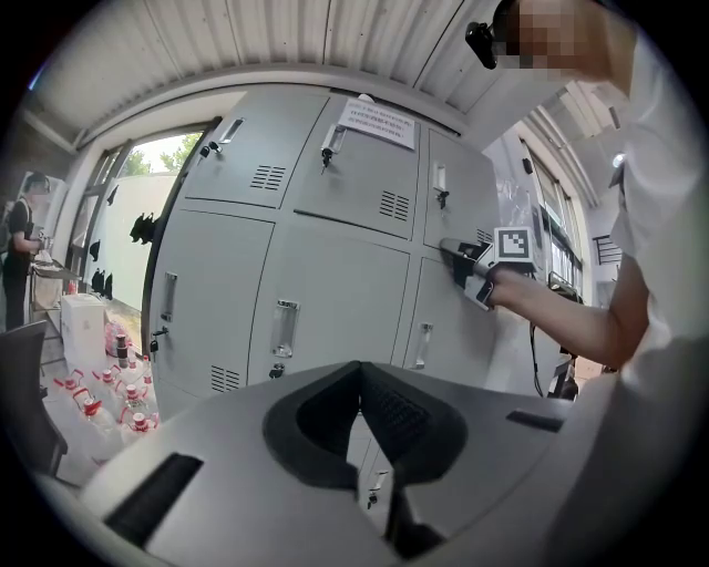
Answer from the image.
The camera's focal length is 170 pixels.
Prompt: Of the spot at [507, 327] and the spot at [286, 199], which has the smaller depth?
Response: The spot at [286, 199].

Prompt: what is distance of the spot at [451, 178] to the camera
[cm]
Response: Approx. 39.8cm.

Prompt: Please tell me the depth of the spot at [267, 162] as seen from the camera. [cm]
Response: Approx. 30.6cm.

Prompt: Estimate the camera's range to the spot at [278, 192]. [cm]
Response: Approx. 30.9cm.

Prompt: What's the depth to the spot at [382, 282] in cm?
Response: Approx. 33.9cm.

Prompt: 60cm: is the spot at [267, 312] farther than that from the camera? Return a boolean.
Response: False

